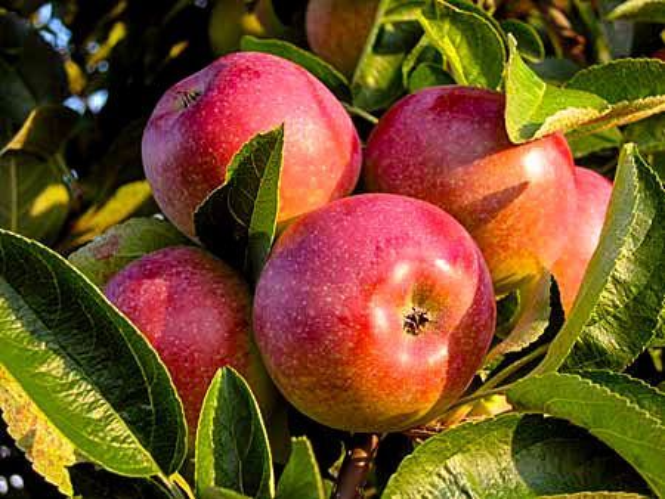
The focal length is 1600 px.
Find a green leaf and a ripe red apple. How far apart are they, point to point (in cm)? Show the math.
Green leaf: at (246, 204), depth: about 51.8 cm
Ripe red apple: at (373, 312), depth: about 49.2 cm
Gap across the image: about 5.3 cm
Depth gap = 51.8 - 49.2 = 2.6 cm
Straight-line distance = sqrt(gap across the image^2 + depth gap^2) = sqrt(5.3^2 + 2.6^2) = 5.9 cm
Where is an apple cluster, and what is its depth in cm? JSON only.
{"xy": [345, 251], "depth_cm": 49.7}
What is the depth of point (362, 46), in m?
0.698
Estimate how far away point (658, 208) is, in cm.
50.6
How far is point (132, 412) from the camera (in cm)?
48.6
